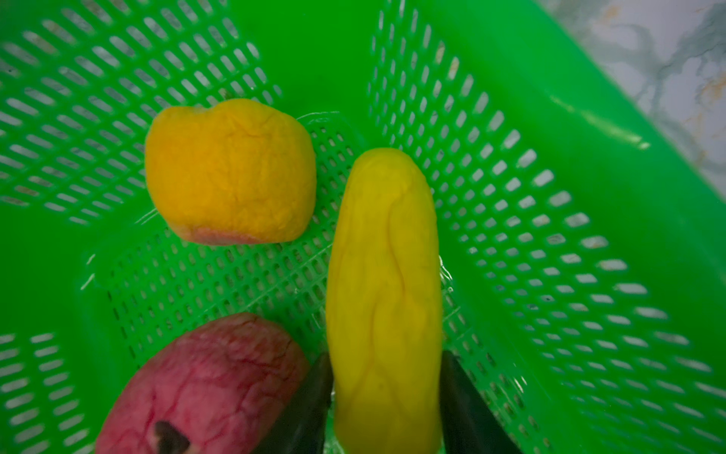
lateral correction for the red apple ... left
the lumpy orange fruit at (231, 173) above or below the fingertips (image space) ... above
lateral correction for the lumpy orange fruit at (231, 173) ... left
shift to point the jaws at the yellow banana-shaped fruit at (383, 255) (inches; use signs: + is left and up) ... +0.0, +1.5
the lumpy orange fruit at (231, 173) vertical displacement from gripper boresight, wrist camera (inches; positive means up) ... +2.3
